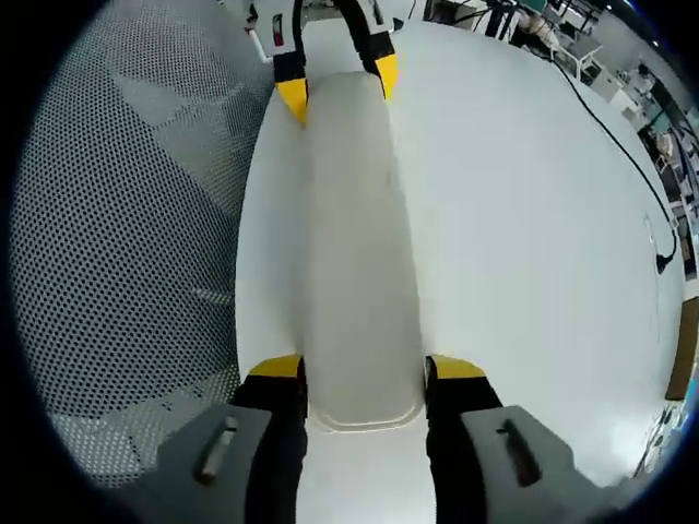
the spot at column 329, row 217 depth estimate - 0.108m
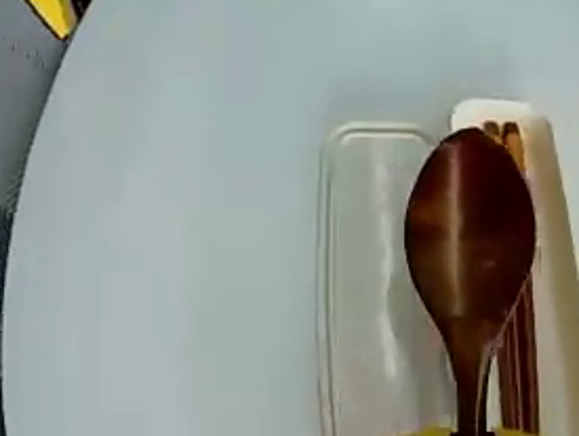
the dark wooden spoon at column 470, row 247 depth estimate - 0.120m
